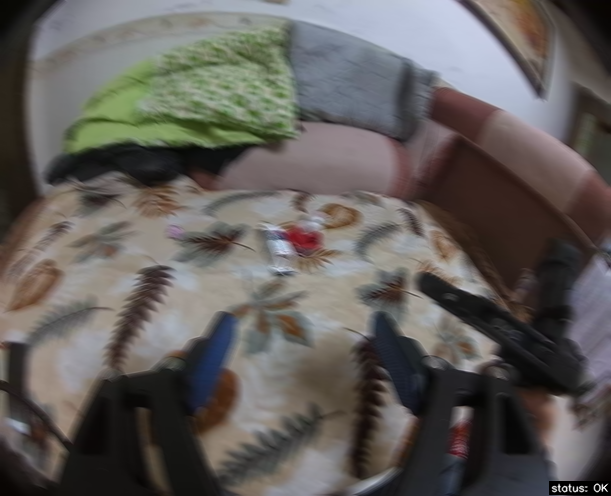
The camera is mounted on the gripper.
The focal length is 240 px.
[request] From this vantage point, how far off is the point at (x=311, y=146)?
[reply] ~667 mm
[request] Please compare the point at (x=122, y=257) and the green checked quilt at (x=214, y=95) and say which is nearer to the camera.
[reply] The point at (x=122, y=257)
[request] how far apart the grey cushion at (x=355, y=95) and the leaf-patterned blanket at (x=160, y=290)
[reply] ~819 mm
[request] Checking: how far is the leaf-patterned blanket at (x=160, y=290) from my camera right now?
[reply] ~331 mm
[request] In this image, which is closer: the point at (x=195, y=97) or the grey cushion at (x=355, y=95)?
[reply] The point at (x=195, y=97)
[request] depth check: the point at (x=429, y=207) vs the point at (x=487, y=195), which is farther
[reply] The point at (x=429, y=207)
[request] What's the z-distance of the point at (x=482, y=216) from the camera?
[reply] ~670 mm
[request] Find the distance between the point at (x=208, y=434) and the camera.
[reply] ~197 mm
